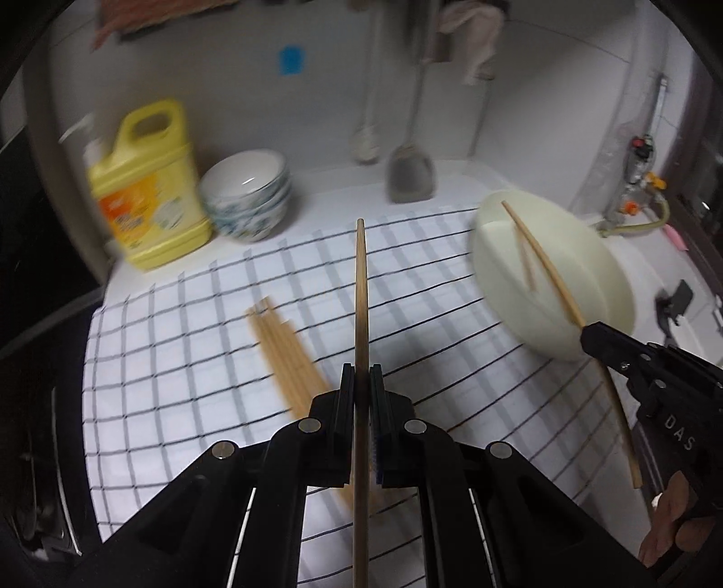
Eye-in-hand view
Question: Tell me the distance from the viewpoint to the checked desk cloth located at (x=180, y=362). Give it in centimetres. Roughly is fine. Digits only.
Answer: 24

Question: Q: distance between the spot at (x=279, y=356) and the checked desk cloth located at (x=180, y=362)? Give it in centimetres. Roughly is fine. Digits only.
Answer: 11

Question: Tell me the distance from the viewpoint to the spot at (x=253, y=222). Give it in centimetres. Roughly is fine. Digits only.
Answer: 31

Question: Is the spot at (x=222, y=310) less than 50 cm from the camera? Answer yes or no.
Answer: yes

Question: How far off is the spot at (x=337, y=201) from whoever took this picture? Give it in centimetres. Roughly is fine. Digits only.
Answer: 44

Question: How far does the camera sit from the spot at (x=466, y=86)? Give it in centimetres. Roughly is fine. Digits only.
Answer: 39

